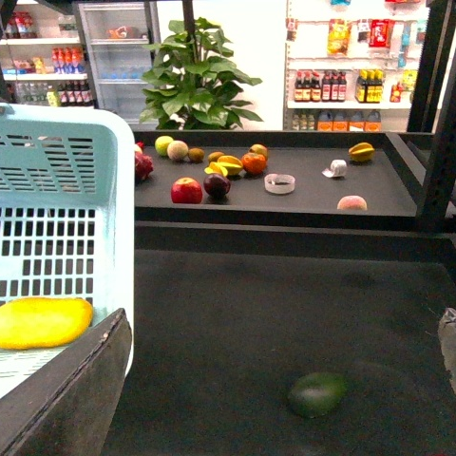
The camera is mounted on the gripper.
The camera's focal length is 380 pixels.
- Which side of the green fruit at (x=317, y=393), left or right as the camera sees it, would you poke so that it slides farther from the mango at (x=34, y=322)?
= left
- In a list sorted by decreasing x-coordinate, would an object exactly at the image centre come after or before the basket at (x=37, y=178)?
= before
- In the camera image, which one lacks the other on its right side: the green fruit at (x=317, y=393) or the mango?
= the green fruit
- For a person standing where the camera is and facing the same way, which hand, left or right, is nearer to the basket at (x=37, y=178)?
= left
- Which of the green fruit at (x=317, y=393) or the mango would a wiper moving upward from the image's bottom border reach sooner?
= the green fruit
